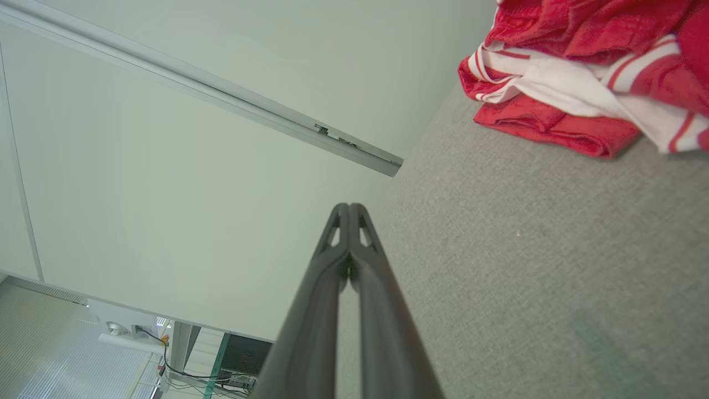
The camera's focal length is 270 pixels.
Prompt: Depth-wise, which is further back, point (463,378) or point (298,221)?
a: point (463,378)
b: point (298,221)
Response: b

Prompt: Estimate, in the real 3D scene, the distance from point (405,259) to point (129,162).
a: 1.515 m
b: 5.256 m
c: 2.822 m
d: 0.814 m
Response: d

Prompt: Is the gap between the camera and point (405,259) smaller than 0.61 m?
a: Yes
b: No
Response: a

Prompt: what is distance of point (129,162) to the camera
a: 0.735 m
b: 0.356 m
Response: a

Prompt: Any idea how far point (302,222) is from point (561,380)?
a: 0.095 m
b: 0.778 m
c: 0.191 m
d: 0.386 m
Response: b

